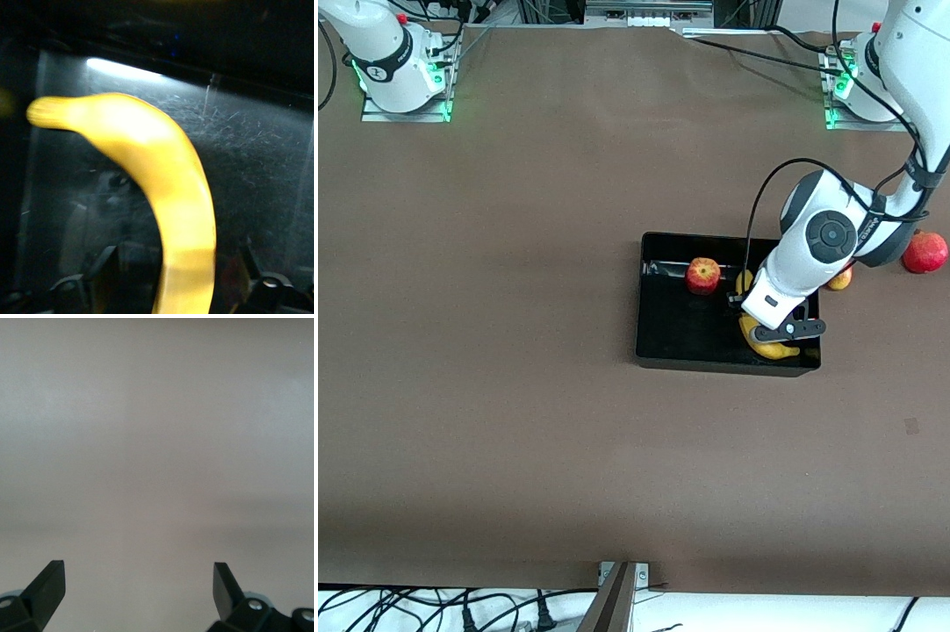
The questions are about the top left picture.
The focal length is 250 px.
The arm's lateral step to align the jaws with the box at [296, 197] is 0.085 m right.
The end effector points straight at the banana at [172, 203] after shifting 0.002 m left and 0.040 m up.
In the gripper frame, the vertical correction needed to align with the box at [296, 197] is 0.033 m up.
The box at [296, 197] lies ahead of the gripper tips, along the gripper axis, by 0.025 m.
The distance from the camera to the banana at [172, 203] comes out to 0.140 m.
